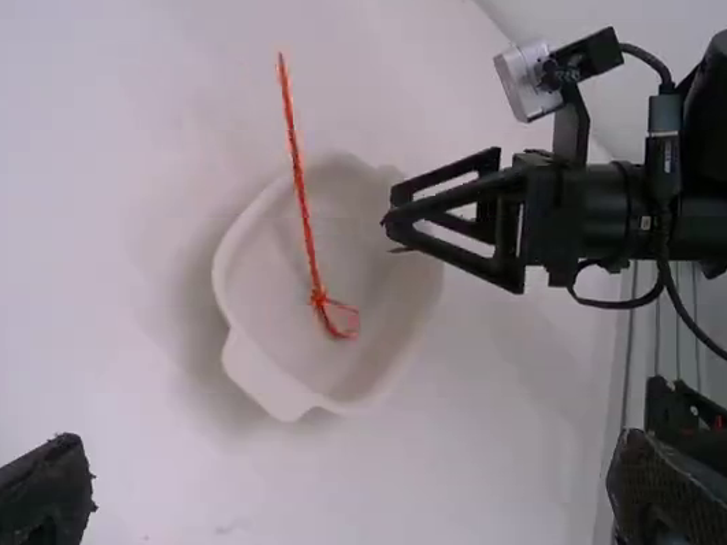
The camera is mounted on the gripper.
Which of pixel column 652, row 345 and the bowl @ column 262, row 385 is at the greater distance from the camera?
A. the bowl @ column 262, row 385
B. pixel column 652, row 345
B
